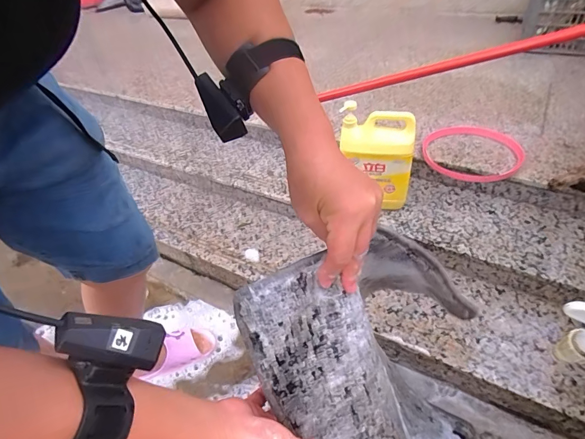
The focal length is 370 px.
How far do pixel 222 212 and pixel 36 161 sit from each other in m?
0.738

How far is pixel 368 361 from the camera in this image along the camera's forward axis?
0.411 metres

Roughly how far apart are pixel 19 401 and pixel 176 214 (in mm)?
959

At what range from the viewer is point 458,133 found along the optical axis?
1.087m

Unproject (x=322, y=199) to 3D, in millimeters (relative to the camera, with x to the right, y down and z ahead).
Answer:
(25, -17, 310)

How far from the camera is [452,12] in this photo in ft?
5.832

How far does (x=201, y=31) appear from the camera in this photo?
38.5 centimetres

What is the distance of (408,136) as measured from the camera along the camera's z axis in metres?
0.844

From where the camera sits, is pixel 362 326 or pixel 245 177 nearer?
pixel 362 326

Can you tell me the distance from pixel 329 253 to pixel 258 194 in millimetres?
808

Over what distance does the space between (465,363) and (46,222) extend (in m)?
0.765

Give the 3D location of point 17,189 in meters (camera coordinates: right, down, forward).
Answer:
(-0.312, -0.034, 0.423)

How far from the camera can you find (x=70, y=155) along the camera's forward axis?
1.434ft

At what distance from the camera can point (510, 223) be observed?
2.979 ft

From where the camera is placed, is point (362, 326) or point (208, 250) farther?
point (208, 250)

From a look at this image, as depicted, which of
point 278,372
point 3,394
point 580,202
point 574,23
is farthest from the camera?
point 574,23

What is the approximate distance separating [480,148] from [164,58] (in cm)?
141.3

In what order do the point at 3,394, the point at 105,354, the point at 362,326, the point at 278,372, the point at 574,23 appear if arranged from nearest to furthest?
1. the point at 3,394
2. the point at 105,354
3. the point at 278,372
4. the point at 362,326
5. the point at 574,23

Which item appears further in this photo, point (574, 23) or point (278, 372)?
point (574, 23)

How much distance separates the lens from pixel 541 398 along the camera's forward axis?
2.232 ft

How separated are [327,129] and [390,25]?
1663 mm

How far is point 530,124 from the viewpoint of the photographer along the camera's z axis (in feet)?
3.553

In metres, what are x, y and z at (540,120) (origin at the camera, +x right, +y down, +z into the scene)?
(0.719, -0.286, 1.081)
